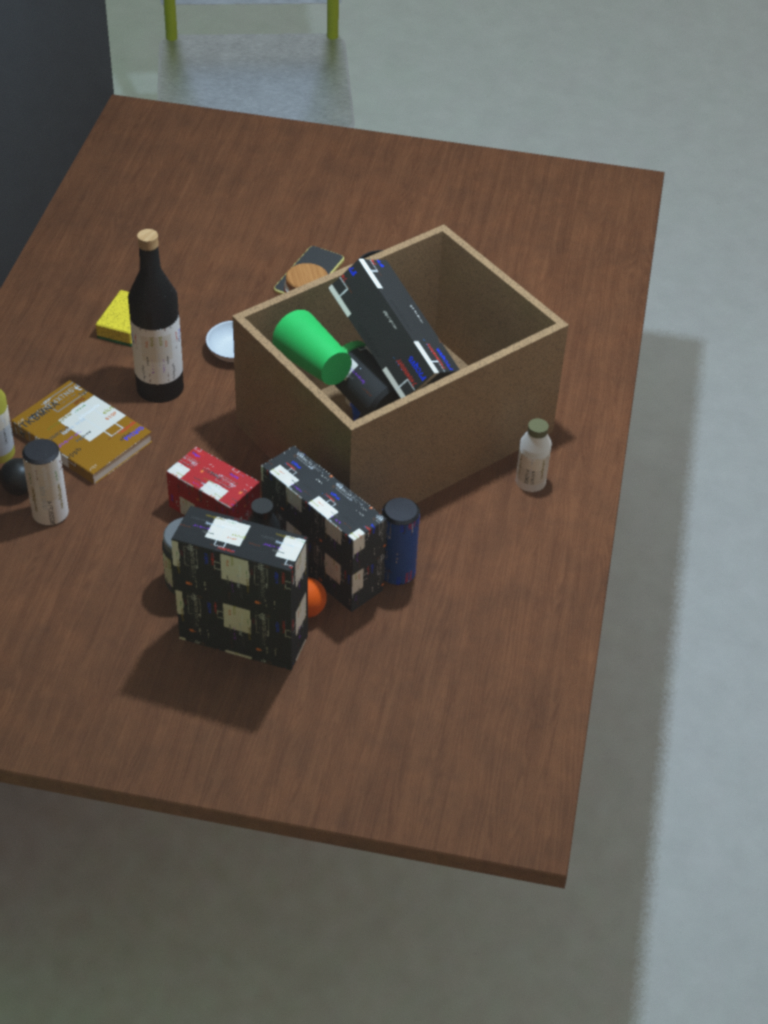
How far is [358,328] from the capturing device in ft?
8.013

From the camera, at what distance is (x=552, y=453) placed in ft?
8.557

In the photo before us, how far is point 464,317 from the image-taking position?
2688 mm

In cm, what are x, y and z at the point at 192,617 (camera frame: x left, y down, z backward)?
(26.2, 14.4, -228.0)

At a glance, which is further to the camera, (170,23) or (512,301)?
(170,23)

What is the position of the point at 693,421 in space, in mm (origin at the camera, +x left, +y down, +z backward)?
(-696, -204, -3753)

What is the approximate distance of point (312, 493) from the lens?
91.29 inches

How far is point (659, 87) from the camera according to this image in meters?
4.714

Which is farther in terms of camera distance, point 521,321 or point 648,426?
point 648,426

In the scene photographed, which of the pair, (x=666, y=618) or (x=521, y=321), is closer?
(x=521, y=321)

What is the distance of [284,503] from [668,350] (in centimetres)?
179.8

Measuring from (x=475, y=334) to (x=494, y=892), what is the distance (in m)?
0.972

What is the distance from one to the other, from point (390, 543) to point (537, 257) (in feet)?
2.717

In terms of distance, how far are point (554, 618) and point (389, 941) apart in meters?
0.768

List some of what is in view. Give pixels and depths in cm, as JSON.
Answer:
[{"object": "box", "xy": [392, 326], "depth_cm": 241.1}, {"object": "bottle", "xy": [534, 457], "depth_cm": 249.6}]

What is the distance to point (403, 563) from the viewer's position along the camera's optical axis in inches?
93.30

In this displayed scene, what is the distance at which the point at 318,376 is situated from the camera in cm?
242.8

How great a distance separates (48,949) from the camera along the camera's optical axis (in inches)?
109.98
